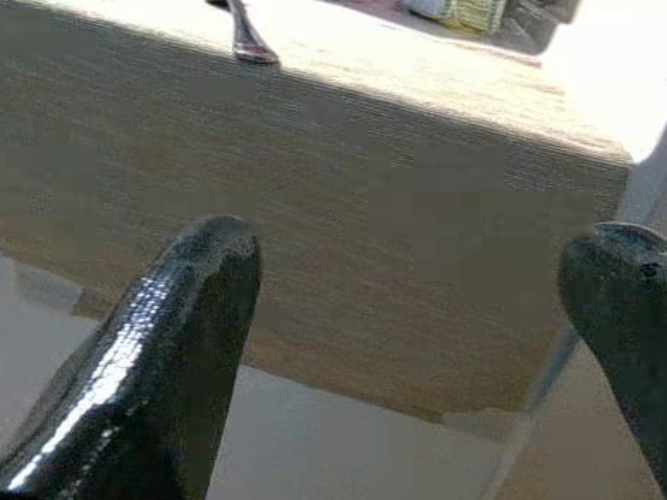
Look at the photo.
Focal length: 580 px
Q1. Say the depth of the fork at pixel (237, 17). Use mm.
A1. It's 322 mm away.

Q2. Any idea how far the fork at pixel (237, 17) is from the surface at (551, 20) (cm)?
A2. roughly 38.0 cm

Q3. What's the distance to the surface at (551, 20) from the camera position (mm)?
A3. Its depth is about 555 mm.

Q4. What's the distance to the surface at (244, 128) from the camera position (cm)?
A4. 27.5 cm or so.

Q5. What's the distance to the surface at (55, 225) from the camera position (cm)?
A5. 32.5 cm, roughly.

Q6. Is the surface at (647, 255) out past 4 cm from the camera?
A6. Yes.

